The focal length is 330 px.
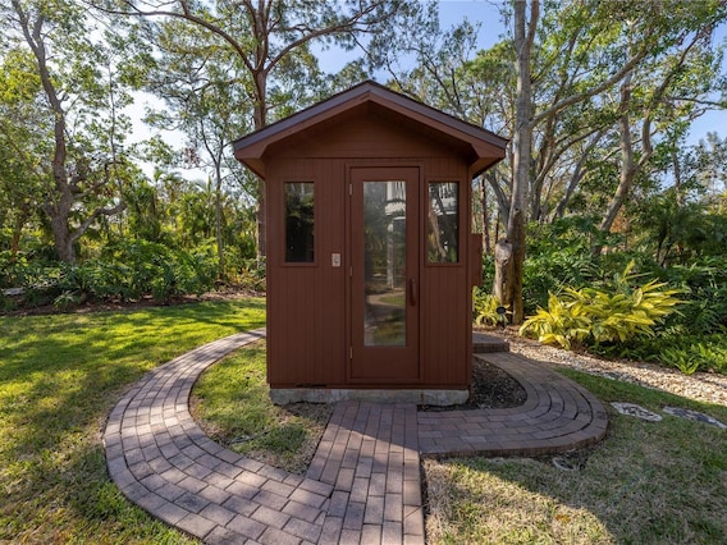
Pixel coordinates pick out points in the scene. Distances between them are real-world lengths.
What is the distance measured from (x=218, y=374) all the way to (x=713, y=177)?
72.0ft

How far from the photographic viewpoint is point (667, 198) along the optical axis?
944 cm

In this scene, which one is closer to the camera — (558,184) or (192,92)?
(192,92)

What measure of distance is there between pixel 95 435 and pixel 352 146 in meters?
3.64

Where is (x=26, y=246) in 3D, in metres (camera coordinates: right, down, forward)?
(-14.01, -1.09, 13.10)

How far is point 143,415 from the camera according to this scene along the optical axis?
317 cm

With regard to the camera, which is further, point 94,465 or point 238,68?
point 238,68

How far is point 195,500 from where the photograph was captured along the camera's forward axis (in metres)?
2.09

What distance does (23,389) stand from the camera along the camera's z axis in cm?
364

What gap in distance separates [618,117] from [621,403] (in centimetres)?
972

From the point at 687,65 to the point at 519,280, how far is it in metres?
8.09

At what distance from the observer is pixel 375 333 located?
351 cm

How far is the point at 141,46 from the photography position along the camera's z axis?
10.2 m

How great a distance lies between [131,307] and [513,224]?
31.0ft

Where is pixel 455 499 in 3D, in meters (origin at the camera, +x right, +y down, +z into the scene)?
(0.60, 1.50, 2.17)

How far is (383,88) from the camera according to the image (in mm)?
3200

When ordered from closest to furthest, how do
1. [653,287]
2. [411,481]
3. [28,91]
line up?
[411,481], [653,287], [28,91]

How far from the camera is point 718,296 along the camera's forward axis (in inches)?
222

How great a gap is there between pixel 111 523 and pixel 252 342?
376cm

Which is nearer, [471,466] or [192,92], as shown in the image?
[471,466]

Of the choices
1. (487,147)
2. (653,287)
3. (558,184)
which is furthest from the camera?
(558,184)

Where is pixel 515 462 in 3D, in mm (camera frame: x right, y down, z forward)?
(1176, 1480, 2573)

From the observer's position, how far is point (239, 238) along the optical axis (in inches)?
668
